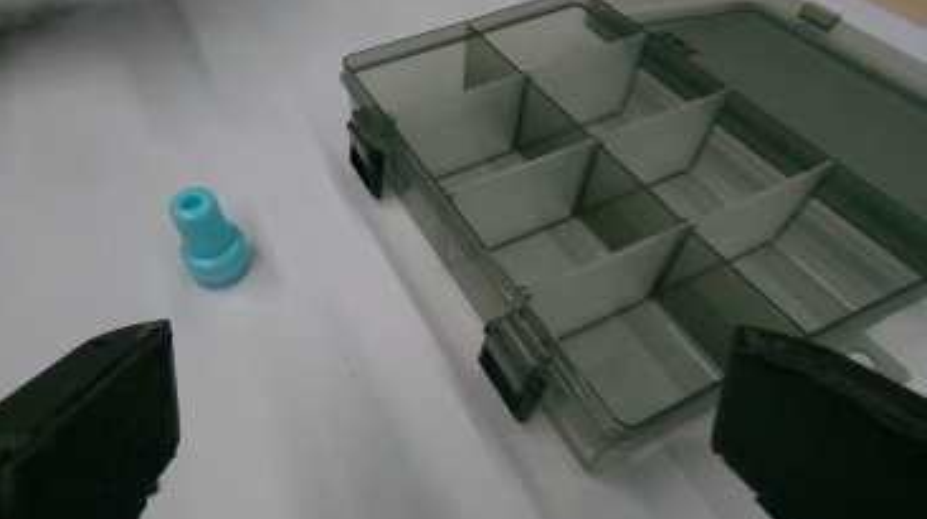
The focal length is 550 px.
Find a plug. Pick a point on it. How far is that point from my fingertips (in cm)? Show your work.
Where the fingertips would meet: at (432, 328), depth ~ 11.2 cm
Plug: at (206, 236), depth ~ 20.8 cm
Ahead = object depth - fingertip depth = 20.8 - 11.2 = 9.6 cm
Right of the fingertips ~ -7.8 cm
Down from the fingertips ~ -2.9 cm
Total distance = sqrt(ahead**2 + right**2 + down**2) = sqrt(9.6**2 + (-7.8)**2 + (-2.9)**2) = 12.7 cm
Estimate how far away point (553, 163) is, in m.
0.203
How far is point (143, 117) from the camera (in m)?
0.297
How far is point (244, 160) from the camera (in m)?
0.272
